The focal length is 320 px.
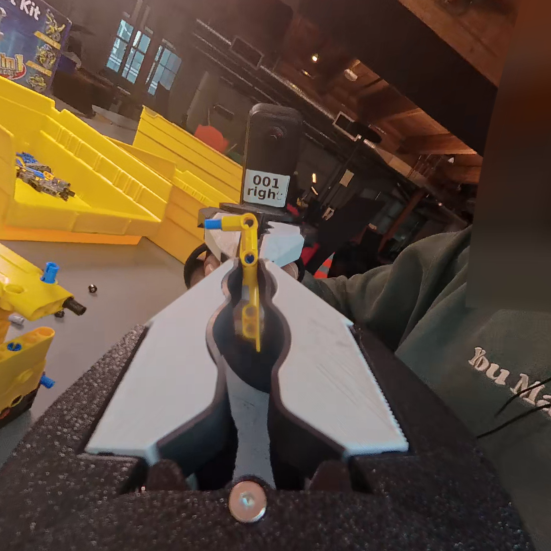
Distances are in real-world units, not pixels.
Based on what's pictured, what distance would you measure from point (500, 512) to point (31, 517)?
7.9 centimetres

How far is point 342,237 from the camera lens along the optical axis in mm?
1428

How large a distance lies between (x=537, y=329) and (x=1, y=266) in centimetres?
33.9

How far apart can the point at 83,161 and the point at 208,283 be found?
50.8 cm

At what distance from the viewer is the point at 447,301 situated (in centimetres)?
33.0

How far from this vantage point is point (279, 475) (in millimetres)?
237

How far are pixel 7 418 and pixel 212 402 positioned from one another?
0.17m

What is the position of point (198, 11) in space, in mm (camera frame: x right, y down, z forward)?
(-1014, -3320, 4315)

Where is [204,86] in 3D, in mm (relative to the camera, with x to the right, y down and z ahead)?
(-1095, -2764, 4970)

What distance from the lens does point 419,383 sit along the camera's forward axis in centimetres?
7.9

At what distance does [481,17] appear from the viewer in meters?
3.56

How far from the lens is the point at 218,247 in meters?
0.18

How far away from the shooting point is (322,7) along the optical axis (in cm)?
358.7

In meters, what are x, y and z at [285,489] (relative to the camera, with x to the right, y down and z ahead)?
(0.007, 0.161, 0.230)

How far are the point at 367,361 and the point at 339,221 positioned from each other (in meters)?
1.47

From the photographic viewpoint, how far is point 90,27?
11.999ft

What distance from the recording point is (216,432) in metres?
0.07
